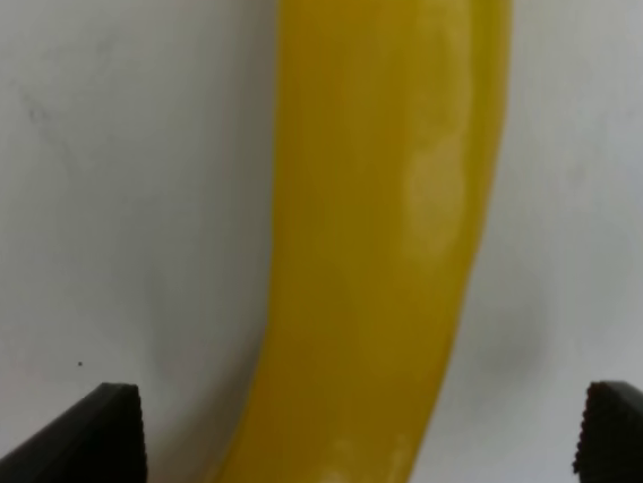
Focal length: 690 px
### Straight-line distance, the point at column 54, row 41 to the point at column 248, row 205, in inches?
It's about 1.6in.

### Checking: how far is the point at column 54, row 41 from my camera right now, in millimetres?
115mm or so.

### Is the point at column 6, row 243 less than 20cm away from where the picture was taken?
yes

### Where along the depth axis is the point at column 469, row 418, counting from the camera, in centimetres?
Its depth is about 13.8cm.

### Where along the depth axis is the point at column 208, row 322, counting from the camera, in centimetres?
Maybe 13.2cm.

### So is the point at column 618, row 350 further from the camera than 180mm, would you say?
no

